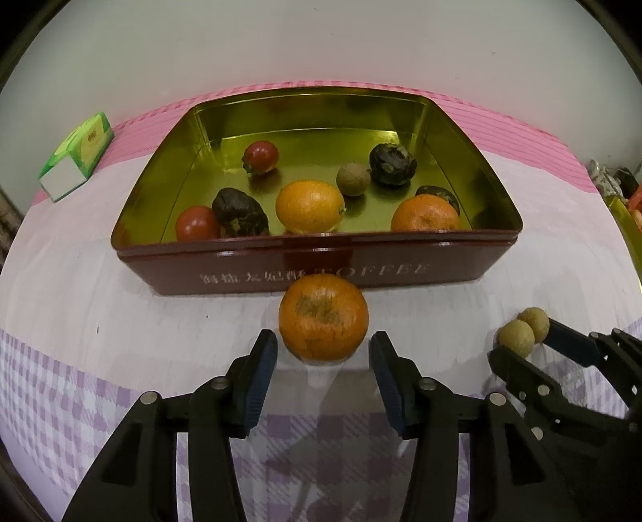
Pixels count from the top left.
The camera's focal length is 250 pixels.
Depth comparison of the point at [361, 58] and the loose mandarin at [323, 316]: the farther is the point at [361, 58].
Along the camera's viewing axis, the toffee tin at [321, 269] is 0.117 m out.
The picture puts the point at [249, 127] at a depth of 0.211 m.
